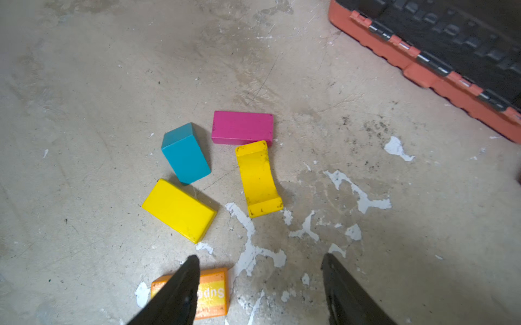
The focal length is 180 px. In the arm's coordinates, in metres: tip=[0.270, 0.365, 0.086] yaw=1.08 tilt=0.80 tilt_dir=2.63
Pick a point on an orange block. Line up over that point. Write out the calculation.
Orange block: pixel (211, 293)
Going straight down, the gripper lands at: (255, 250)
Gap right in the picture ~ -0.035 m
Gap up in the picture ~ -0.026 m
Picture right, in the arm's axes = (cos(yaw), sin(yaw)) = (cos(1.08), sin(1.08)) = (0.471, 0.882)
Picture up, in the arm's axes = (-sin(yaw), cos(yaw)) = (-0.882, 0.471)
Move = gap right * picture right + gap up * picture up = -0.035 * (0.471, 0.882) + (-0.026) * (-0.882, 0.471) = (0.006, -0.043) m
New position = tip + move = (0.270, 0.365) + (0.006, -0.043) = (0.276, 0.322) m
Distance to move = sqrt(0.006**2 + (-0.043)**2) = 0.043 m
Lined up already (within 0.02 m)? 0.043 >= 0.02, so no
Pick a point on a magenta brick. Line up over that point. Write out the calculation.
Magenta brick: pixel (241, 126)
Going straight down, the gripper lands at: (255, 250)
Gap right in the picture ~ -0.014 m
Gap up in the picture ~ 0.106 m
Picture right, in the arm's axes = (cos(yaw), sin(yaw)) = (cos(1.08), sin(1.08)) = (0.471, 0.882)
Picture up, in the arm's axes = (-sin(yaw), cos(yaw)) = (-0.882, 0.471)
Move = gap right * picture right + gap up * picture up = -0.014 * (0.471, 0.882) + 0.106 * (-0.882, 0.471) = (-0.100, 0.038) m
New position = tip + move = (0.270, 0.365) + (-0.100, 0.038) = (0.170, 0.403) m
Distance to move = sqrt((-0.100)**2 + 0.038**2) = 0.107 m
Lined up already (within 0.02 m)? 0.107 >= 0.02, so no
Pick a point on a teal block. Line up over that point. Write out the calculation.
Teal block: pixel (184, 153)
Going straight down, the gripper lands at: (255, 250)
Gap right in the picture ~ -0.066 m
Gap up in the picture ~ 0.078 m
Picture right, in the arm's axes = (cos(yaw), sin(yaw)) = (cos(1.08), sin(1.08)) = (0.471, 0.882)
Picture up, in the arm's axes = (-sin(yaw), cos(yaw)) = (-0.882, 0.471)
Move = gap right * picture right + gap up * picture up = -0.066 * (0.471, 0.882) + 0.078 * (-0.882, 0.471) = (-0.100, -0.021) m
New position = tip + move = (0.270, 0.365) + (-0.100, -0.021) = (0.170, 0.344) m
Distance to move = sqrt((-0.100)**2 + (-0.021)**2) = 0.102 m
Lined up already (within 0.02 m)? 0.102 >= 0.02, so no
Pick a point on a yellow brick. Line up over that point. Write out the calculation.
Yellow brick: pixel (179, 209)
Going straight down, the gripper lands at: (255, 250)
Gap right in the picture ~ -0.067 m
Gap up in the picture ~ 0.032 m
Picture right, in the arm's axes = (cos(yaw), sin(yaw)) = (cos(1.08), sin(1.08)) = (0.471, 0.882)
Picture up, in the arm's axes = (-sin(yaw), cos(yaw)) = (-0.882, 0.471)
Move = gap right * picture right + gap up * picture up = -0.067 * (0.471, 0.882) + 0.032 * (-0.882, 0.471) = (-0.060, -0.044) m
New position = tip + move = (0.270, 0.365) + (-0.060, -0.044) = (0.210, 0.321) m
Distance to move = sqrt((-0.060)**2 + (-0.044)**2) = 0.074 m
Lined up already (within 0.02 m)? 0.074 >= 0.02, so no
